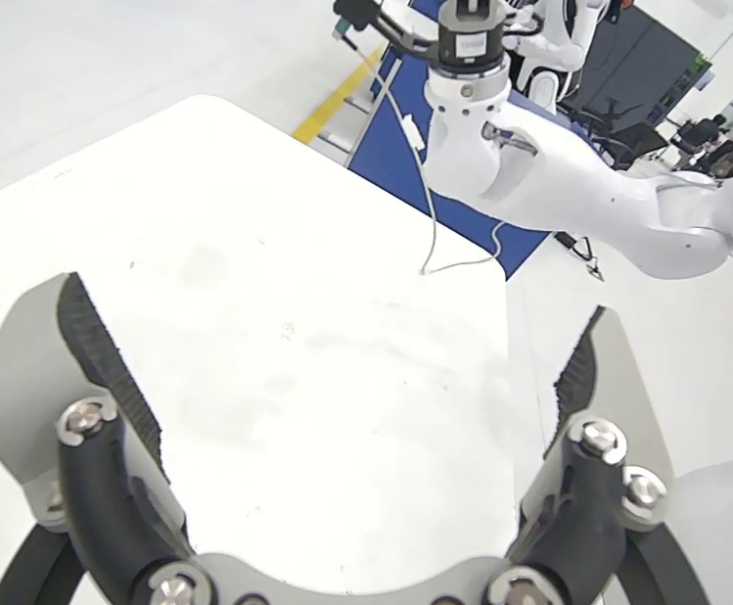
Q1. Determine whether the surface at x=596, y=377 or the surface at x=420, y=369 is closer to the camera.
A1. The surface at x=596, y=377

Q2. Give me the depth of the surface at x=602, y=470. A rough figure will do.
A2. 80 millimetres

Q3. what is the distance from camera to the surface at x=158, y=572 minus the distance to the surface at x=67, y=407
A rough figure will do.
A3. -21 millimetres

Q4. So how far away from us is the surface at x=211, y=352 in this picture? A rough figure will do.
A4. 426 millimetres

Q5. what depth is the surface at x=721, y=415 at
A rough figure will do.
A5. 2641 millimetres

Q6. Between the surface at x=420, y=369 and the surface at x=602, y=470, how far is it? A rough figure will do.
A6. 470 millimetres

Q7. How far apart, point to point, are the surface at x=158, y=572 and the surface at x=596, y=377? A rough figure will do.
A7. 86 millimetres

